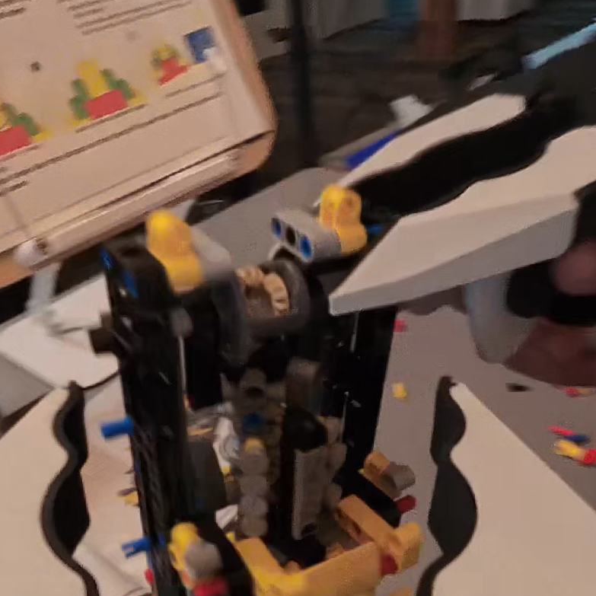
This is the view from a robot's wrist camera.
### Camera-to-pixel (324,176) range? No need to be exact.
~0.92 metres

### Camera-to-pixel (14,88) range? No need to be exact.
~0.47 metres

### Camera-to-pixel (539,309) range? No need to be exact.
~0.19 metres

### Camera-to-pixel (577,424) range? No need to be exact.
~0.43 metres

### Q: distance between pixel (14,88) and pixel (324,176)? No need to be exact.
~0.51 metres

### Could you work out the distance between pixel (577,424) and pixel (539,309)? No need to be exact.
~0.28 metres

